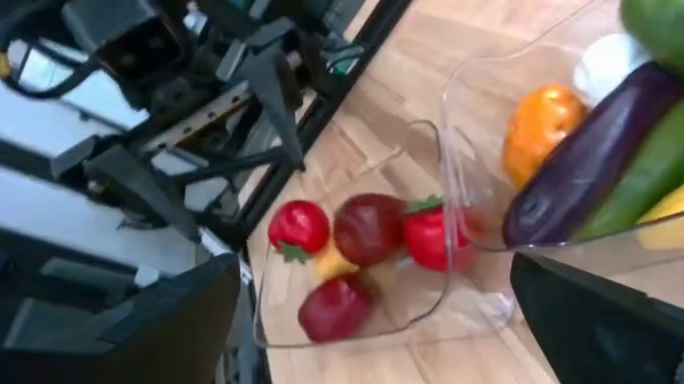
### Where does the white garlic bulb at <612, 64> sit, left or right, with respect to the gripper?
Confirmed: right.

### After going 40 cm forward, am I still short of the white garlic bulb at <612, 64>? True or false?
false

